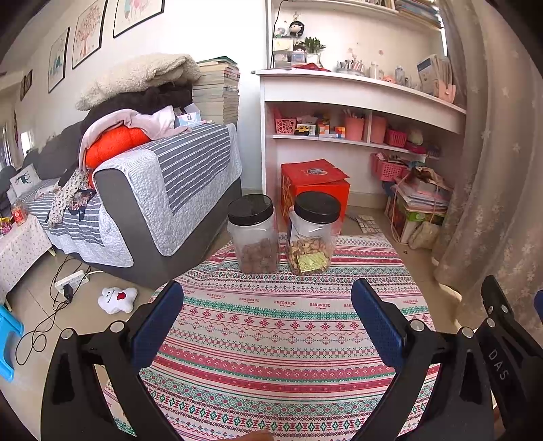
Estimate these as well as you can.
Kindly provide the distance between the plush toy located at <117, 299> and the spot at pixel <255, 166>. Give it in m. 1.007 m
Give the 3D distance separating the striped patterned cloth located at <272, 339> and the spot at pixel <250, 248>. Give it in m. 0.183 m
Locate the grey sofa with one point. <153, 190>
